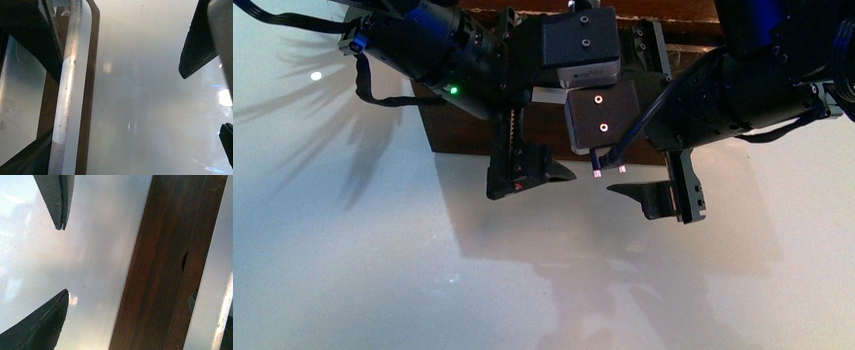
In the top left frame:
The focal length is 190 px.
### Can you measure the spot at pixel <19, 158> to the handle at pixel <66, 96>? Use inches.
approx 1.2 inches

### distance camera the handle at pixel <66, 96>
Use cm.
It's 8.5 centimetres away.

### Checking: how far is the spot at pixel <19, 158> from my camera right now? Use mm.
That's 73 millimetres.

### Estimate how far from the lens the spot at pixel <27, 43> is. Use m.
Roughly 0.090 metres from the viewpoint.

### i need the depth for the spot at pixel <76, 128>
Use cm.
That's 9.0 centimetres.

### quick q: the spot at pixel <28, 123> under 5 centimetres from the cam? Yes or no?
No.

